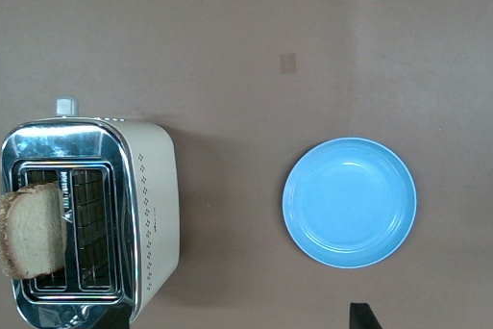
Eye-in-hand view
Which side of centre, left or right, is the only one the toaster is absent from?
Answer:
Right
To bring the toaster and the gripper together by moving only the toaster, which way should it go in the camera view: left or right?
Answer:
Right
Say someone nudges the blue plate at (349,191) straight away from the middle of the picture. Would it slide left or right?
Answer:
Right
